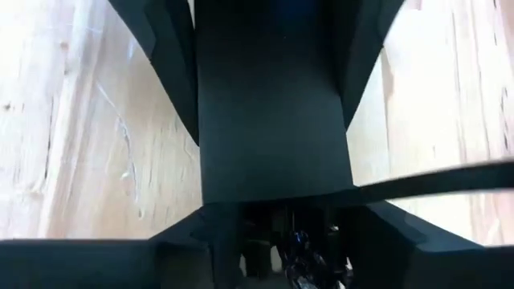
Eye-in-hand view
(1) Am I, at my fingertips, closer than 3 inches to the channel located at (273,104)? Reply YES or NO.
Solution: YES.
